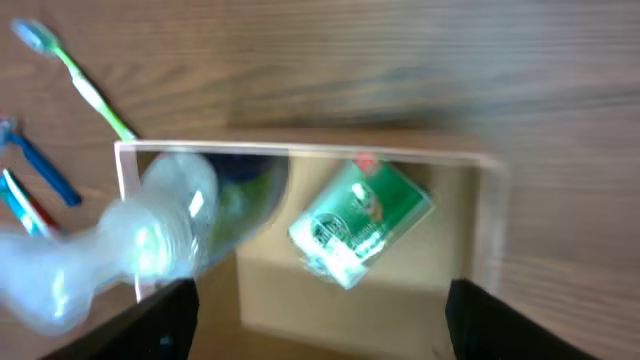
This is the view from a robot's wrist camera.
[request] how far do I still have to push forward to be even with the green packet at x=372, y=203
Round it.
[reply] Around 0.11 meters to go.
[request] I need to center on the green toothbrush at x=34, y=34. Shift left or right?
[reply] Left, I think.
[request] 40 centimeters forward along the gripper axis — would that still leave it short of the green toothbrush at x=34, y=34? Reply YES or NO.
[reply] NO.
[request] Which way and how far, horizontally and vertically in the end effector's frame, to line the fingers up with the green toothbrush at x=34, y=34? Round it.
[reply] It's 0.26 meters left and 0.07 meters up in the gripper's frame.
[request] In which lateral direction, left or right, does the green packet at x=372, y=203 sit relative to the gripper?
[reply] Right.
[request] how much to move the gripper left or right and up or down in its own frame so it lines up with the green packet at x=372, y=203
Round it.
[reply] To line the gripper up with the green packet at x=372, y=203 in its own frame, it should move 0.04 meters right and 0.03 meters down.
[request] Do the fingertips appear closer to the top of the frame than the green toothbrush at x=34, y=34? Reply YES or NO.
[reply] NO.
